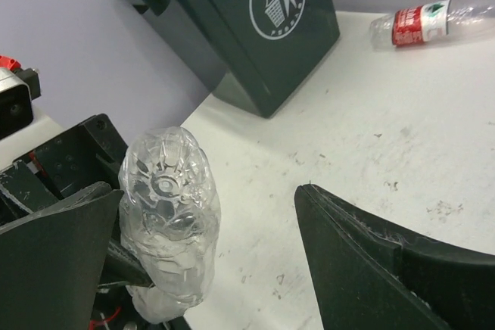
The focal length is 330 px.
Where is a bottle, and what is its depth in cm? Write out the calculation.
Position in the image: (449, 19)
Opposite edges: (450, 0), (456, 37)
Size in the image = √((456 - 450)² + (37 - 0)²) = 37 px
Real size ≈ 6.1 cm
Distance from the camera = focal length × real size / size in the image = 330 × 6.1 / 37 = 54.4 cm
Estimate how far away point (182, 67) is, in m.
0.835
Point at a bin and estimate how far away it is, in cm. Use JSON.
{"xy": [244, 19], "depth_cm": 53.4}
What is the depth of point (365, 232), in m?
0.086
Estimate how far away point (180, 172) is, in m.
0.157
